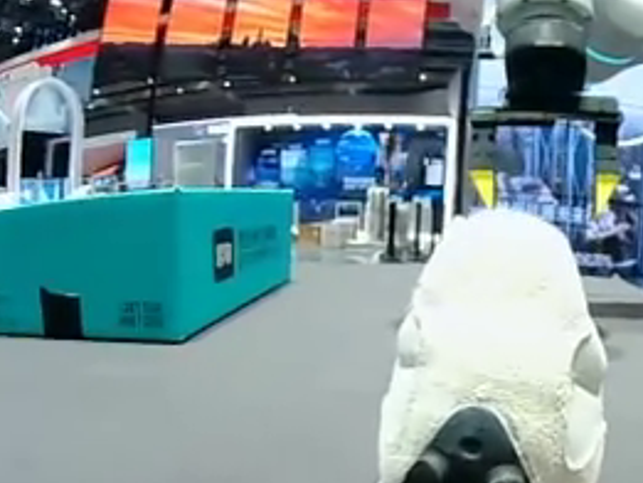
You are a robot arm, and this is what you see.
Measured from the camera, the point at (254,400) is 33.7 cm away.
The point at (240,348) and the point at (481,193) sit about 24.9 cm from each other.
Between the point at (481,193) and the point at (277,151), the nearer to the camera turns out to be the point at (481,193).
